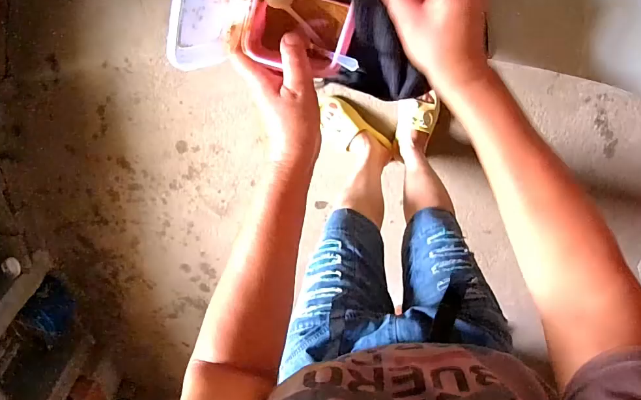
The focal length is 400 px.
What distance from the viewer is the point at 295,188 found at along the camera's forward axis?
340mm

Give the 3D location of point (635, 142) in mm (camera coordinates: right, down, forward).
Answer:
(995, -234, 994)

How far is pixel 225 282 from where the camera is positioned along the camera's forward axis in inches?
13.48

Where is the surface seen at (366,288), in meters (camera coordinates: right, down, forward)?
(0.076, 0.146, 0.653)

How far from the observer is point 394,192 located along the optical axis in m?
1.297

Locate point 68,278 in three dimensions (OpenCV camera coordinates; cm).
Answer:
(-119.4, 31.7, 160.4)

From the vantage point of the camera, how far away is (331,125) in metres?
1.110

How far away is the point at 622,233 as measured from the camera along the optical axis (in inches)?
46.88

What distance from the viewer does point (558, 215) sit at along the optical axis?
0.841 ft

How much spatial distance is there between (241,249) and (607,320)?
29.9 centimetres

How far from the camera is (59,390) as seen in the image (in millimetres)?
1591

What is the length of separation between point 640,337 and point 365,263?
519 millimetres

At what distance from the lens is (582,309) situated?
0.235 metres

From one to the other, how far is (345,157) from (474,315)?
0.696 meters

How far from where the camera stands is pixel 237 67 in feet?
1.070

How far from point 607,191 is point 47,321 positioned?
242.7 cm
